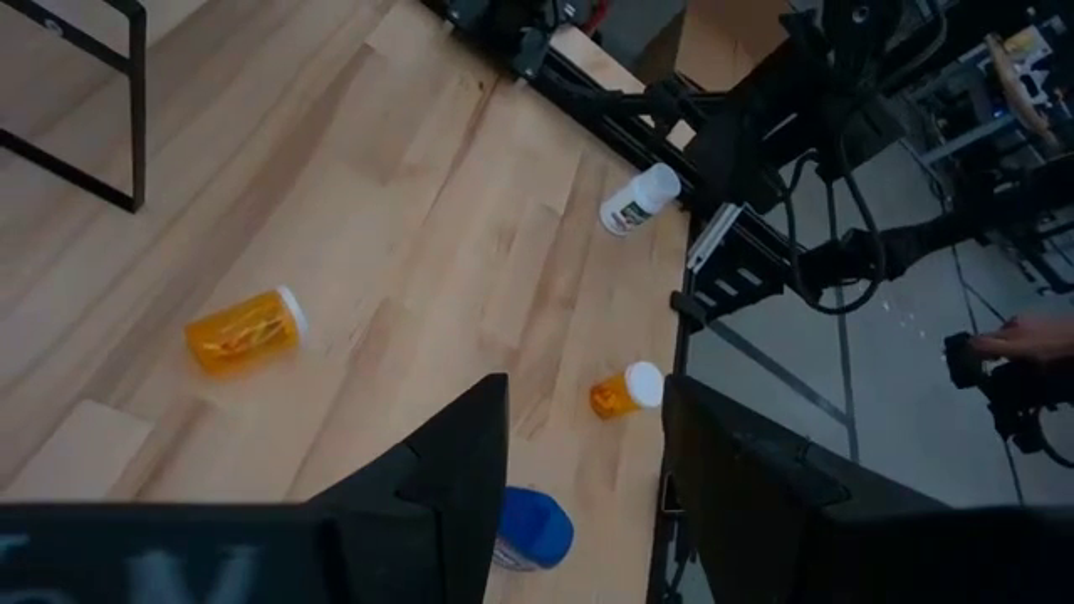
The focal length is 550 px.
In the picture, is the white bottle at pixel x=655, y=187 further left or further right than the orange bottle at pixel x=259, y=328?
right
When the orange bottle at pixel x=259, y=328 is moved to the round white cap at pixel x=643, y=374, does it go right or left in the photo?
right
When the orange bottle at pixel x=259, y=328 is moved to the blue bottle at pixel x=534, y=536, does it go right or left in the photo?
right
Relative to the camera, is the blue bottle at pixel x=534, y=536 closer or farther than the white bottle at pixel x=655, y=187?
closer
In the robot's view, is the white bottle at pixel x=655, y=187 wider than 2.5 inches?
No.
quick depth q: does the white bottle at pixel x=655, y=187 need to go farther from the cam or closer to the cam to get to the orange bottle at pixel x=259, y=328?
closer
